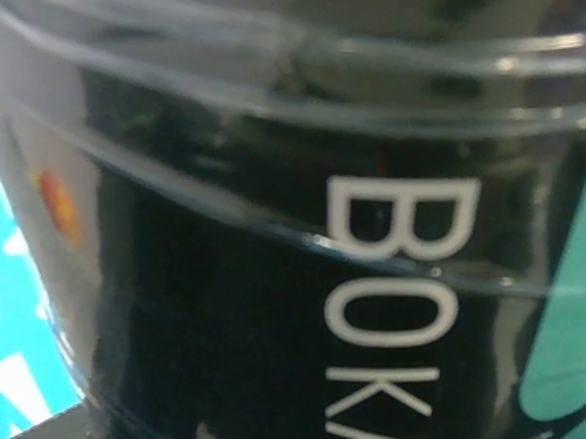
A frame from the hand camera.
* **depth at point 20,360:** 39.3 centimetres
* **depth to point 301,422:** 5.5 centimetres
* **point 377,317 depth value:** 4.9 centimetres
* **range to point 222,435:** 5.9 centimetres
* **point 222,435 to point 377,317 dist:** 2.0 centimetres
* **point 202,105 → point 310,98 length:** 0.7 centimetres
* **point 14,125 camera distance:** 5.3 centimetres
